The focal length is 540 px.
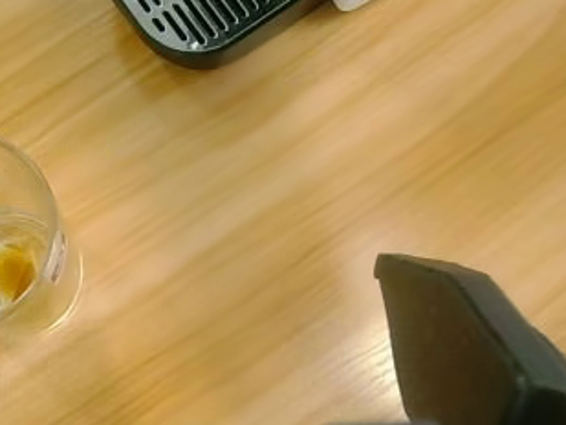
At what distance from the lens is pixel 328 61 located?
1.014 ft

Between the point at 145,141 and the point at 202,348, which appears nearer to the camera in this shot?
the point at 202,348

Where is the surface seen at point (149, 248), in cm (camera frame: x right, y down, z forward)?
(-6.4, 1.6, 26.1)

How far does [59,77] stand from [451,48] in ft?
0.664

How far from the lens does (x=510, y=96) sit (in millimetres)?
326

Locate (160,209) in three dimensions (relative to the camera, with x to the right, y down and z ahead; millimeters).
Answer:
(-60, -2, 267)

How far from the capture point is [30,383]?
22.9 centimetres

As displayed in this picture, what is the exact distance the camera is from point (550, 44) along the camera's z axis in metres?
0.339

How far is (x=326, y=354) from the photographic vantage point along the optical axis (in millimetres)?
265

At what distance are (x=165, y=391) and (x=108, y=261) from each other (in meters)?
0.069

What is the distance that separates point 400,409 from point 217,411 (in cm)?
8.9

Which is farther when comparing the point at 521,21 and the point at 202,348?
the point at 521,21

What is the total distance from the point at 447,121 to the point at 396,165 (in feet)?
0.119

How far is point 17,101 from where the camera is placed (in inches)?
10.48

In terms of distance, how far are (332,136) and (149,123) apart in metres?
0.093

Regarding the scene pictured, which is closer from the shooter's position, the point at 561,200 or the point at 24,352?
the point at 24,352

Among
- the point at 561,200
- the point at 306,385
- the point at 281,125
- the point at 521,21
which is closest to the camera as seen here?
the point at 306,385

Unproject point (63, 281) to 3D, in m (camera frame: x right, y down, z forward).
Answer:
(-0.103, 0.031, 0.246)

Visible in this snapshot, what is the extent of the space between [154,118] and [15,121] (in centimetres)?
6.9

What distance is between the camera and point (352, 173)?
0.967 ft

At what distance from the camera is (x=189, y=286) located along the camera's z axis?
10.23 inches

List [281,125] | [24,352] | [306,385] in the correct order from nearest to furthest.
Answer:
1. [24,352]
2. [306,385]
3. [281,125]

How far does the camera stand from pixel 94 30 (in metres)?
0.286
